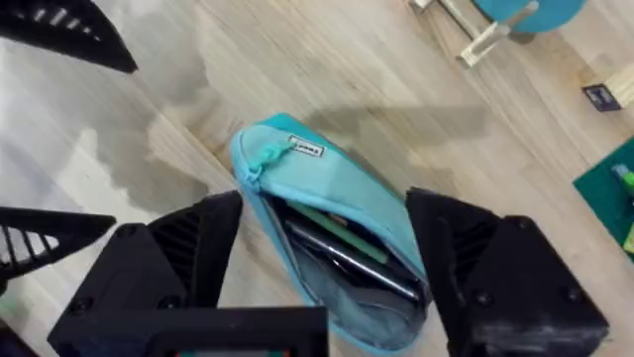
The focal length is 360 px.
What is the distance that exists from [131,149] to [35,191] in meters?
0.11

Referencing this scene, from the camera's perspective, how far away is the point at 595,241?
1.157ft

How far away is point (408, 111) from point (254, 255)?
0.684 feet

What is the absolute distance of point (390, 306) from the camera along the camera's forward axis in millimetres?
316

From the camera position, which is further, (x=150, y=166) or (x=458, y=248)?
(x=150, y=166)

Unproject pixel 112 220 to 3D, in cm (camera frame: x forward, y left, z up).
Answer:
(21.7, 12.5, -2.8)

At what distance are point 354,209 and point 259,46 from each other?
0.626ft

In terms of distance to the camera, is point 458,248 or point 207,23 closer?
point 458,248

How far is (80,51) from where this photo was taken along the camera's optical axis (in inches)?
8.38

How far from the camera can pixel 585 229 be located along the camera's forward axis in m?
0.35

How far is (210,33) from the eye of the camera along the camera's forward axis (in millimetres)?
347

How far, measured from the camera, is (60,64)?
35.4cm

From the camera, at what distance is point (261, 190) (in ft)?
0.86

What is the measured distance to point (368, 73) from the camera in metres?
0.34

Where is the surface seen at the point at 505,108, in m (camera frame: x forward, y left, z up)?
(0.344, -0.175, 0.061)

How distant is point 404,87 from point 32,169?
38.0 cm

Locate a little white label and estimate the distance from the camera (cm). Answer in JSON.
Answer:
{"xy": [308, 150], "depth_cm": 30.8}
